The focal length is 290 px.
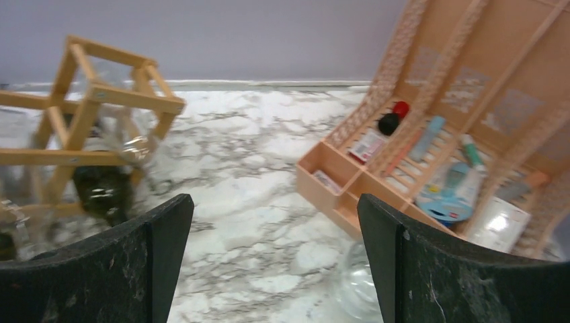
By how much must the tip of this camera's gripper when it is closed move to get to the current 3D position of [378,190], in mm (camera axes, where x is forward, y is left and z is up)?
(296, -145, -23)

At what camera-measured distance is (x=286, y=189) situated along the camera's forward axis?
1.733 ft

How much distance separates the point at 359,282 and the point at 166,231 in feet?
0.84

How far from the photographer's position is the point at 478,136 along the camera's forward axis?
1.822 ft

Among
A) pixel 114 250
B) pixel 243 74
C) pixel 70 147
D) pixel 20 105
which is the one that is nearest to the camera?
pixel 114 250

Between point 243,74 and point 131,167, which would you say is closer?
point 131,167

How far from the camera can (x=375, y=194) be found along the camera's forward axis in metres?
0.46

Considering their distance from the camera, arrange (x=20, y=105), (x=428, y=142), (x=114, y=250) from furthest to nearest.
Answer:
(x=428, y=142) → (x=20, y=105) → (x=114, y=250)

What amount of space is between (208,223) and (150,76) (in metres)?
0.26

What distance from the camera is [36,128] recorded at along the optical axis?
446mm

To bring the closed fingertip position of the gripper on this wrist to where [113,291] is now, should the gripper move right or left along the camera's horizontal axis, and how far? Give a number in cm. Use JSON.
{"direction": "left", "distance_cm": 4.3}

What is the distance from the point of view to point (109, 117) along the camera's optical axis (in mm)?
406

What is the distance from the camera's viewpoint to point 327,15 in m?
0.56

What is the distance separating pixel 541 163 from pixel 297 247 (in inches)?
17.66

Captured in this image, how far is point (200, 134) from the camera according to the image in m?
0.60

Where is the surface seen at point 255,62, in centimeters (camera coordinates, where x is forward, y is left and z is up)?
(65.2, 6.9, 22.6)

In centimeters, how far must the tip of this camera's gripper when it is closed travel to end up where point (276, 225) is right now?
35.2

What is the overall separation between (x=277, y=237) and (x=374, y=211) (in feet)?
1.23

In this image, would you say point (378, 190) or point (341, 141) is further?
point (341, 141)

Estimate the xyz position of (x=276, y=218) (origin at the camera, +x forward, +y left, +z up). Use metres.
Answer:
(0.498, 0.017, -0.094)

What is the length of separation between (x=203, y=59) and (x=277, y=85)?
6.85 inches

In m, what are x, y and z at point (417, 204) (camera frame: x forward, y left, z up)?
(0.452, -0.204, -0.063)

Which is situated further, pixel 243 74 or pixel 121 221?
pixel 243 74

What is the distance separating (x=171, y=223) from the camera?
0.399 ft

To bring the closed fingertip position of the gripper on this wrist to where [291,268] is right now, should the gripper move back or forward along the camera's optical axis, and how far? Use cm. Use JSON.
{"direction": "forward", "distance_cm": 30.3}

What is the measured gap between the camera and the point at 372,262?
0.13 m

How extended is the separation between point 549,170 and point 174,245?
0.62 m
